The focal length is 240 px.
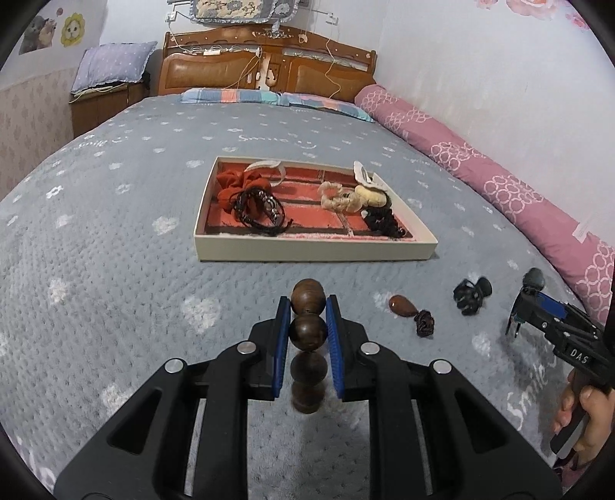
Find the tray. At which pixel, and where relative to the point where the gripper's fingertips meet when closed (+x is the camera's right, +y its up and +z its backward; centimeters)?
(315,252), offset (1.0, 2.6, -14.3)

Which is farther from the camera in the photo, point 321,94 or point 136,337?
point 321,94

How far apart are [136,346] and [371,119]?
170.0 cm

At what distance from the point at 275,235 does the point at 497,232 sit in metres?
0.591

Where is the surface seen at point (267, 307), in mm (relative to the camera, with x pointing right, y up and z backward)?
(-39, -61, -223)

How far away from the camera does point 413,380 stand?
62 millimetres

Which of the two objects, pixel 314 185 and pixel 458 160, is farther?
pixel 458 160

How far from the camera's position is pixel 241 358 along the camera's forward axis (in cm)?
7.0

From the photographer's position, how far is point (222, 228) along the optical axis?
0.966ft

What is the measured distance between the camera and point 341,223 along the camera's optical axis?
0.361 metres

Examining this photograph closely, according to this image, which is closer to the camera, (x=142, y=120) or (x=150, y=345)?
(x=150, y=345)

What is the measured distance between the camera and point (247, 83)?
1.432 m

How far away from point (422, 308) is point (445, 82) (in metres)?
1.481

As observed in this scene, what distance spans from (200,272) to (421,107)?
1639 millimetres

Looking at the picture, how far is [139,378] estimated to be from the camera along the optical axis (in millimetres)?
134

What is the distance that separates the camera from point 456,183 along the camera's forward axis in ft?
2.399

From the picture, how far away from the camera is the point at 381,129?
127.2cm

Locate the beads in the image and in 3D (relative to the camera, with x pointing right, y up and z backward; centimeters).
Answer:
(308, 334), at (0.1, -4.2, -10.6)

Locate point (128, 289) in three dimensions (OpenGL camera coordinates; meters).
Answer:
(-0.186, -0.046, -0.193)
